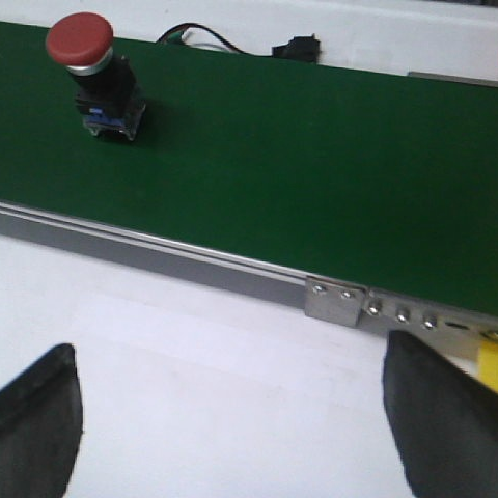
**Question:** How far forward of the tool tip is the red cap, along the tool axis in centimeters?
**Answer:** 19.4

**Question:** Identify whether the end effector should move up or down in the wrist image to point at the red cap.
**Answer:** up

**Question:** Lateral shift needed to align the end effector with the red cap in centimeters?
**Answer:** 8.2 left

